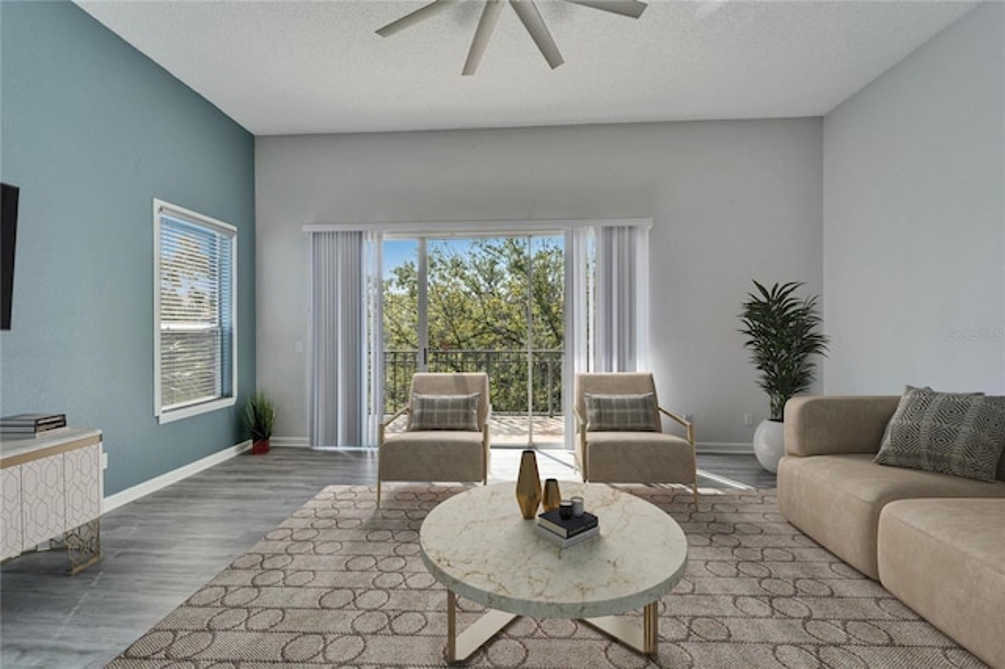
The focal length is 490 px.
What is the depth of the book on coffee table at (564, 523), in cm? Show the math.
Opposite edges: (537, 521), (598, 527)
Physical size ≈ 22.5 cm
Apparent size = √((598 - 537)² + (527 - 521)²) = 61 px
Depth = focal length × physical size / apparent size = 490 × 22.5 / 61 = 180.7 cm
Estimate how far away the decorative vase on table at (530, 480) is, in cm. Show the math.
Opposite edges: (529, 449), (528, 520)
Physical size ≈ 28.7 cm
Apparent size = √((529 - 528)² + (520 - 449)²) = 71 px
Depth = focal length × physical size / apparent size = 490 × 28.7 / 71 = 198.1 cm
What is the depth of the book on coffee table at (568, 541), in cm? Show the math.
Opposite edges: (534, 530), (599, 532)
Physical size ≈ 23.4 cm
Apparent size = √((599 - 534)² + (532 - 530)²) = 65 px
Depth = focal length × physical size / apparent size = 490 × 23.4 / 65 = 176.4 cm
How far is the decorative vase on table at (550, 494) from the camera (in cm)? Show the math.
Opposite edges: (551, 478), (551, 510)
Physical size ≈ 12.7 cm
Apparent size = 510 - 478 = 32 px
Depth = focal length × physical size / apparent size = 490 × 12.7 / 32 = 194.5 cm
